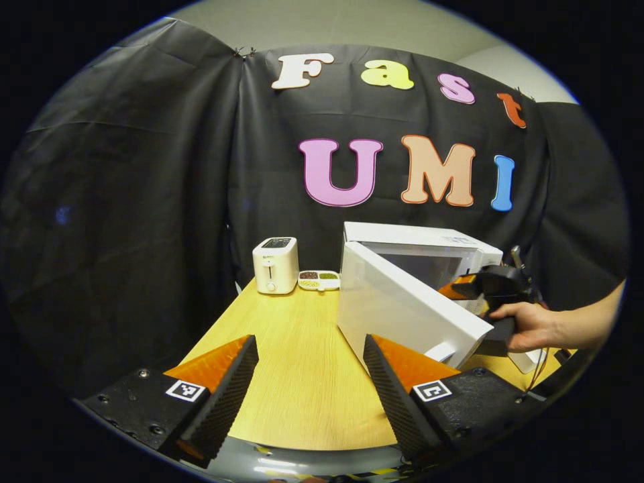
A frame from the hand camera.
Question: How far off is the spot at (186, 132) from whoever took this picture, in inches? Just the number.
Answer: 19.7

Question: Distance of the microwave oven at (418, 245) relative to the wooden worktop at (297, 349), in inches? Just the number.
Answer: 14.4

Question: Given the spot at (386, 143) and the wooden worktop at (297, 349), return the one farther from the camera.
Answer: spot at (386, 143)

